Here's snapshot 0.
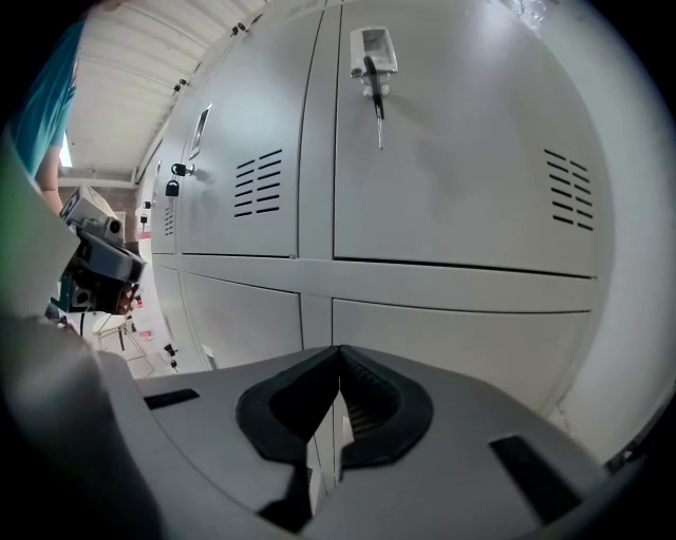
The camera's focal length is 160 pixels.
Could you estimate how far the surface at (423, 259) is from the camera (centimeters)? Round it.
10 cm.
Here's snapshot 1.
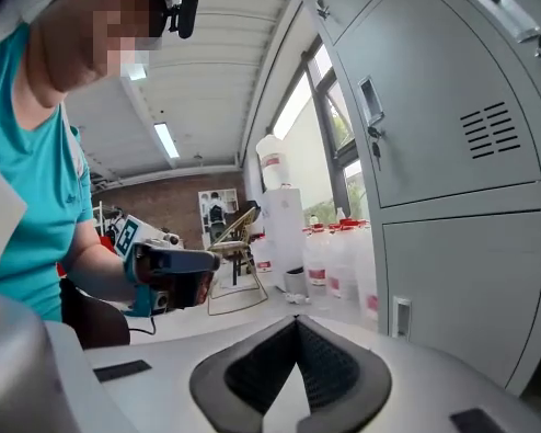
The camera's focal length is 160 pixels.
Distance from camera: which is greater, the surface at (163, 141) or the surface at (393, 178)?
The surface at (163, 141).
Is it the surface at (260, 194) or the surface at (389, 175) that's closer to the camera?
The surface at (389, 175).
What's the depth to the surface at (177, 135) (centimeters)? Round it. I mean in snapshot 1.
338 cm.
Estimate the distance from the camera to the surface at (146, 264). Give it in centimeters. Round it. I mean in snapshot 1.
22 cm.
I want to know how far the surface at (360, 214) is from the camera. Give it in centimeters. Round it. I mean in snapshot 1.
133 cm.
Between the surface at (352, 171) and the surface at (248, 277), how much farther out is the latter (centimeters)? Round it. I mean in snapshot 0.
5 cm.
